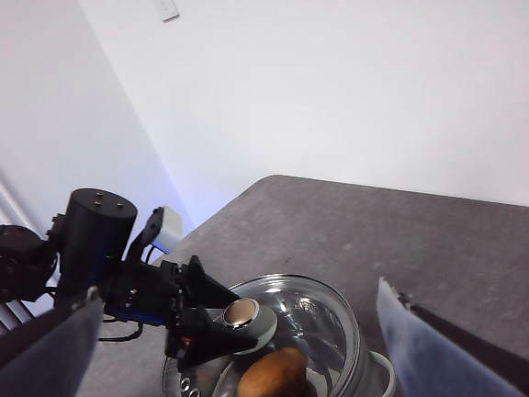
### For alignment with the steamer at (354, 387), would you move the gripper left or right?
right

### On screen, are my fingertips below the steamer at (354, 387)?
no

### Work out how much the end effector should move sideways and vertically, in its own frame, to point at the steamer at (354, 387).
0.109 metres right; 0.223 metres down

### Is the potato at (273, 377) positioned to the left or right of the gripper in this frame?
right

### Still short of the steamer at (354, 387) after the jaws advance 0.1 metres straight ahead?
yes

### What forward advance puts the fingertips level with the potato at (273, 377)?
0.269 metres

